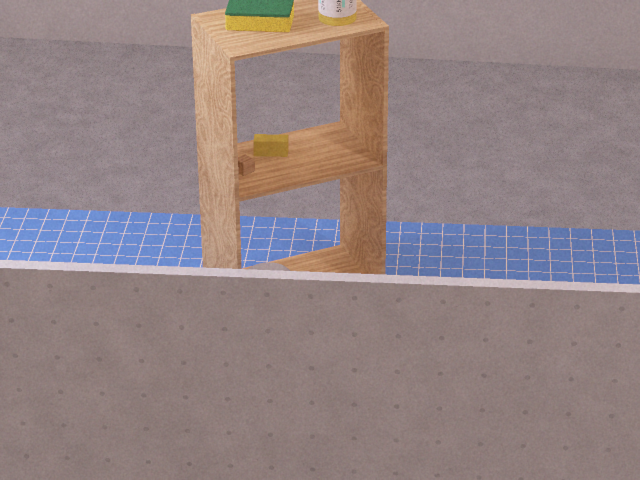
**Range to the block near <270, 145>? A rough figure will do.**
3.1 m

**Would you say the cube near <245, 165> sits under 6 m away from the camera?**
yes

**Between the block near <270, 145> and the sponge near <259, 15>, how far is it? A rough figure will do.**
0.3 m

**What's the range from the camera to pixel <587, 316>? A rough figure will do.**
2.5 m

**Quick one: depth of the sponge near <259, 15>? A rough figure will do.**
2.9 m

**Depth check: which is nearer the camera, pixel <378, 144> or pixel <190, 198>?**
pixel <378, 144>

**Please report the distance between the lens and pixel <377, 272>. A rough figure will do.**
3.2 m

